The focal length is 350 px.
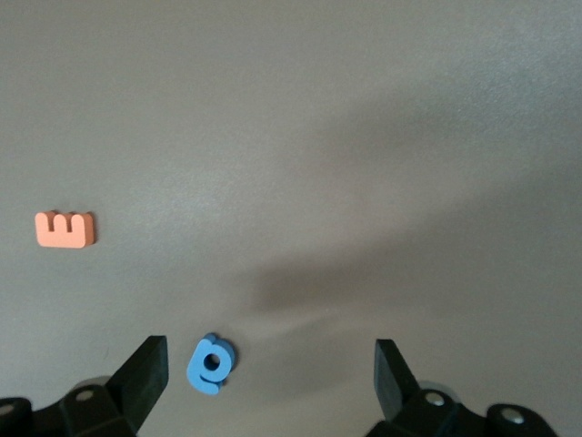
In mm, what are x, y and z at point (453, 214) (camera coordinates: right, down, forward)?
(84, -4, 184)

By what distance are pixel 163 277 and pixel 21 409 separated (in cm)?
11.3

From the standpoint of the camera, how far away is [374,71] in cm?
17.7

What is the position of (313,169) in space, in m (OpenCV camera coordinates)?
(0.010, -0.028, 0.189)

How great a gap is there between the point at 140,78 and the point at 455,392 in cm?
24.9

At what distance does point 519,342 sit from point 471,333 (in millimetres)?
26

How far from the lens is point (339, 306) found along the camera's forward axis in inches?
7.85

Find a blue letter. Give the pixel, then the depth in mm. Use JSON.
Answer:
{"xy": [211, 361], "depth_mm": 212}

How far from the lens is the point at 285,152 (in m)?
0.189

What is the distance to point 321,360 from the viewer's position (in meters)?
0.206

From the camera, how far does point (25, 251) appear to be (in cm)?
21.7

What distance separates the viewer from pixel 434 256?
18.9 cm

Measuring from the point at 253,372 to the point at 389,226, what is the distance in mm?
119

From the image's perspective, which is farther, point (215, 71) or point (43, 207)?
point (43, 207)

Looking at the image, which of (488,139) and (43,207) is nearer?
(488,139)

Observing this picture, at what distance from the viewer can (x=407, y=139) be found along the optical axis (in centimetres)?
18.1

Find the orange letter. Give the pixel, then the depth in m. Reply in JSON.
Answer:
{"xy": [65, 228], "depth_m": 0.204}

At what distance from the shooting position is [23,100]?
20.2 cm

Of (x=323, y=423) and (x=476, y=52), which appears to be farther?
(x=323, y=423)
